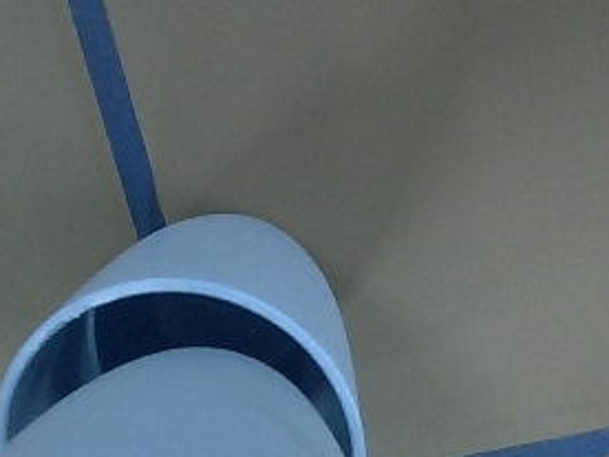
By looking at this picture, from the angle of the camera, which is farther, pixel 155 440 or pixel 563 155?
pixel 563 155

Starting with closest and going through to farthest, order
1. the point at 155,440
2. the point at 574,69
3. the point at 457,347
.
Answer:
the point at 155,440 < the point at 574,69 < the point at 457,347

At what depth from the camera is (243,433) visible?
156mm

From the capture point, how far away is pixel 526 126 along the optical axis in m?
0.296

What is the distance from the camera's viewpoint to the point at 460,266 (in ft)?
1.005

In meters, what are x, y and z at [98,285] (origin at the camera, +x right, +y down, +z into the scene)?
(-0.043, 0.012, 0.214)

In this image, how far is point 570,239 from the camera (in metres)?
0.303

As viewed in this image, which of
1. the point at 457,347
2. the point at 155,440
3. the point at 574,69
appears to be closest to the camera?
the point at 155,440

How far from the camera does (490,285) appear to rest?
30.7cm

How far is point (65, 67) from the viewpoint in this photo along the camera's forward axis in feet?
0.985

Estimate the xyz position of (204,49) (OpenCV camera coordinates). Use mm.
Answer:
(-29, -51, 297)

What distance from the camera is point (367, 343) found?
0.313 metres

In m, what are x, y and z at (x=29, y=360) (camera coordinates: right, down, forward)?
(-0.055, 0.027, 0.204)

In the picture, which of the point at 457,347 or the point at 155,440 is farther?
the point at 457,347

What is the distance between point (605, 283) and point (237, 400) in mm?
168

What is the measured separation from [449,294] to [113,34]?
0.124 meters

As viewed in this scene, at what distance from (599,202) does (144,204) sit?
0.439 feet

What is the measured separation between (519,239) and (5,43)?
0.524ft

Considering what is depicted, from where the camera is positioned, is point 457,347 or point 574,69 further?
point 457,347

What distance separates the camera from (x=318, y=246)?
308 mm

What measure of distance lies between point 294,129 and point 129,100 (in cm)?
4.9

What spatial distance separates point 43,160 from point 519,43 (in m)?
0.142

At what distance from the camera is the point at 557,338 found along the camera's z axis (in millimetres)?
310
